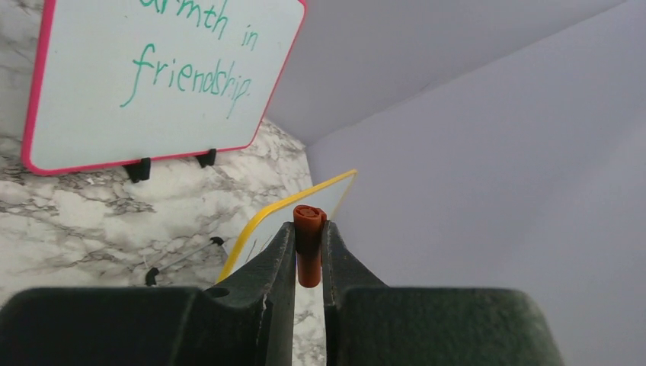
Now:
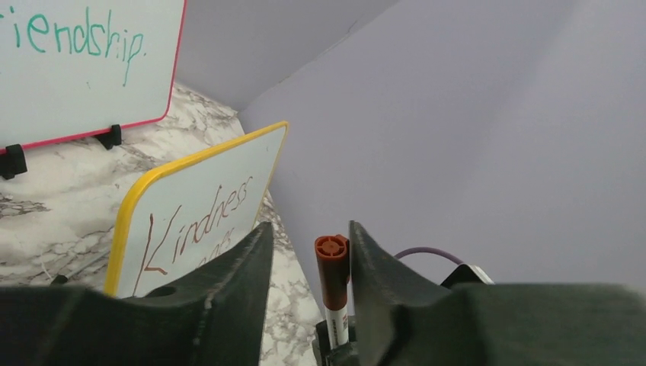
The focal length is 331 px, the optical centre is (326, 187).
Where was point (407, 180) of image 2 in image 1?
[457, 239]
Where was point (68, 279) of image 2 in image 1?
[158, 272]
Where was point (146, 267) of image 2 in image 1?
hidden
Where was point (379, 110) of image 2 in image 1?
[439, 168]
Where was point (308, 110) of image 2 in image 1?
[371, 156]
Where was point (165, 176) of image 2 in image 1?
[273, 212]
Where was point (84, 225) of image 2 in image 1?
[176, 229]
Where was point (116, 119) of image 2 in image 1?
[215, 144]
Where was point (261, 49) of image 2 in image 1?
[339, 96]
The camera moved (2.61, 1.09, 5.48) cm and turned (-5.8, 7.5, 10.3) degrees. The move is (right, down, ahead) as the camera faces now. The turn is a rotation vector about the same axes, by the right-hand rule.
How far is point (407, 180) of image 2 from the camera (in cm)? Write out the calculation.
Same point in image 1: (457, 239)
Lens distortion: small
Without the rotation = (457, 239) rotated by (5.8, -7.5, -10.3) degrees = (412, 185)
Parallax in x = 412 - 407 = 5 px, too small to triangulate
Estimated depth: about 80.8 cm
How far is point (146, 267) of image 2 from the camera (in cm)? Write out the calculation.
Same point in image 1: hidden, so can't triangulate
Estimated depth: about 23.7 cm
